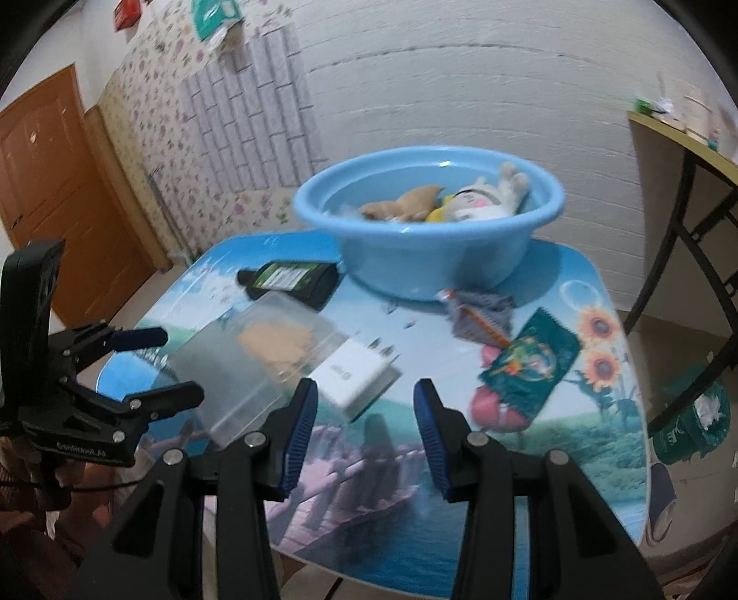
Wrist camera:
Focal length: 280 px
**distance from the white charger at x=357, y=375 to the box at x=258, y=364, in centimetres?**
~7.5 cm

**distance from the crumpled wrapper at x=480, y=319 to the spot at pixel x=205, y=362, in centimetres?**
~21.5 cm

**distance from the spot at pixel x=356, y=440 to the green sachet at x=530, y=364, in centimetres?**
~12.9 cm

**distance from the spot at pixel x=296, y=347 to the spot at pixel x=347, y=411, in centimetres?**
~7.2 cm

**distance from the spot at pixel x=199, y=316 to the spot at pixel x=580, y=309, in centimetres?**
~41.1 cm

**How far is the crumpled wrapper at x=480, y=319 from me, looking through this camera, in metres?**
Roughly 0.191 m from the viewpoint.

